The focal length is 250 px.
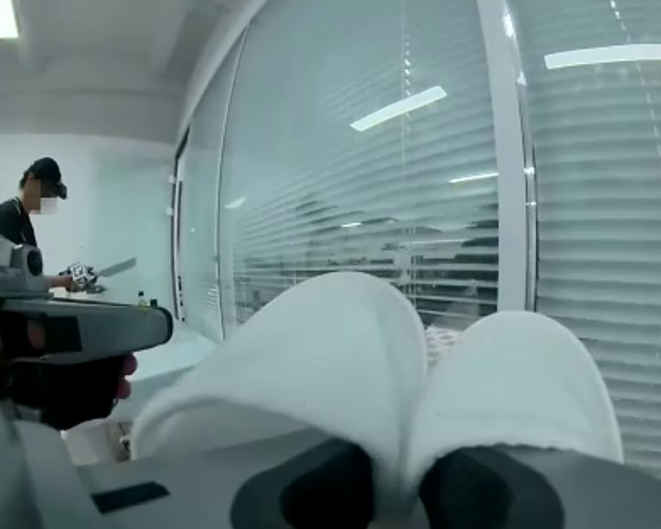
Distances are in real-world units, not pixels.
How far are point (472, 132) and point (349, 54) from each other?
37.3 centimetres

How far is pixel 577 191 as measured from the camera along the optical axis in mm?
190

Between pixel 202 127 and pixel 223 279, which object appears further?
pixel 202 127

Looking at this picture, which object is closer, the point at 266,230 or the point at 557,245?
the point at 557,245

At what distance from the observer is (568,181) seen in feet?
0.65

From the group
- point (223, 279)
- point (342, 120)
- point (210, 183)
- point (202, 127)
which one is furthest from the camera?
point (202, 127)

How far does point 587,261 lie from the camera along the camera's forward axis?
7.20 inches

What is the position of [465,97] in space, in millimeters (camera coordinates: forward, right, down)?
(291, 172, -241)

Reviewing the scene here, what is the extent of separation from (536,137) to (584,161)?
0.208 feet

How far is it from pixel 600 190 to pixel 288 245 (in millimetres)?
615

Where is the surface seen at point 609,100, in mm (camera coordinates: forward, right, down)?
(149, 286, -199)

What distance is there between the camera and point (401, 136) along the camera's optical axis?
38.1 centimetres

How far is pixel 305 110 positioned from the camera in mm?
599

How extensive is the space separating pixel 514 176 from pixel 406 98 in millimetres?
237

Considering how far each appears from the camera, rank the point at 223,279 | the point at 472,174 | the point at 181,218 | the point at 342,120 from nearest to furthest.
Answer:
the point at 472,174, the point at 342,120, the point at 223,279, the point at 181,218

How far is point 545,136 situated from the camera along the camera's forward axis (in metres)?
0.21

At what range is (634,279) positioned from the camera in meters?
0.14

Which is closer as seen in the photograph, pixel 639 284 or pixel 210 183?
pixel 639 284

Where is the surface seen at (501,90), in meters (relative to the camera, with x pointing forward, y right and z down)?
(0.240, 0.195, -0.227)

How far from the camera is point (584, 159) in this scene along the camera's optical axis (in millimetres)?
182

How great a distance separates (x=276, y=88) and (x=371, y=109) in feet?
1.50

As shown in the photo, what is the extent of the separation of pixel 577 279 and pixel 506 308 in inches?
3.49

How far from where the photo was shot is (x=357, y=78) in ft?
1.51
